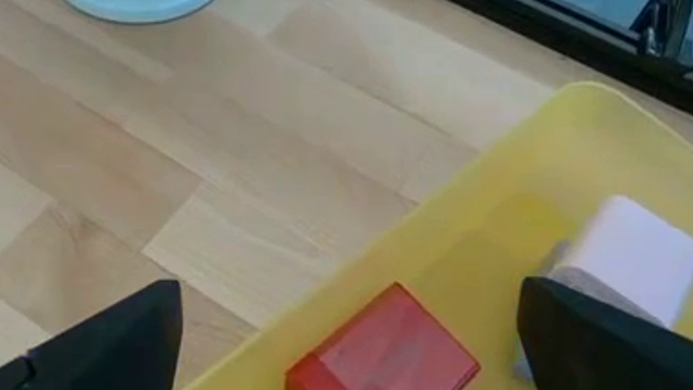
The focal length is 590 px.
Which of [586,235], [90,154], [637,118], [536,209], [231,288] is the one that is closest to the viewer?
[586,235]

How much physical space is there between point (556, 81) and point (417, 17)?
0.291 ft

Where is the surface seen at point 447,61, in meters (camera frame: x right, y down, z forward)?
(0.057, -0.076, 0.343)

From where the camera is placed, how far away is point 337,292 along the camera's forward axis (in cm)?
22.9

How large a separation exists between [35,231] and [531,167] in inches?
9.34

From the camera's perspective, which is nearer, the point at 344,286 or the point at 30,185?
the point at 344,286

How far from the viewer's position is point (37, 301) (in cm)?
22.9

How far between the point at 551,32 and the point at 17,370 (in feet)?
1.17

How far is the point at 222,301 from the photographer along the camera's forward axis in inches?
9.54

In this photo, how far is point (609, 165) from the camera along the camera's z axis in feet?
1.03

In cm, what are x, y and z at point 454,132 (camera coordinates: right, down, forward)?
(5.6, -3.2, 31.4)

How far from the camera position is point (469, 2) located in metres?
0.37

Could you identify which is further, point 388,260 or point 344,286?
point 388,260

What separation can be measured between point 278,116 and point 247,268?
0.09 meters

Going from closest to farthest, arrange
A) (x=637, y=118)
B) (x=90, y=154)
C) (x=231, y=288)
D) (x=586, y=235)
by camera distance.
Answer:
(x=586, y=235) < (x=231, y=288) < (x=90, y=154) < (x=637, y=118)

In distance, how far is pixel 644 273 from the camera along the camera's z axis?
21.3 cm

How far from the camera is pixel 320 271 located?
257mm

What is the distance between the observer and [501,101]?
13.08 inches

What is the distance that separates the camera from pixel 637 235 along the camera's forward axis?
220 mm

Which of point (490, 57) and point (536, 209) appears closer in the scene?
point (536, 209)

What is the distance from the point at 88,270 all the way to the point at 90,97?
0.10 meters

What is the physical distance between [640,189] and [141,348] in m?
0.29

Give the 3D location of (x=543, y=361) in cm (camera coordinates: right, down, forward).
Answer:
(3.2, 2.7, 9.9)
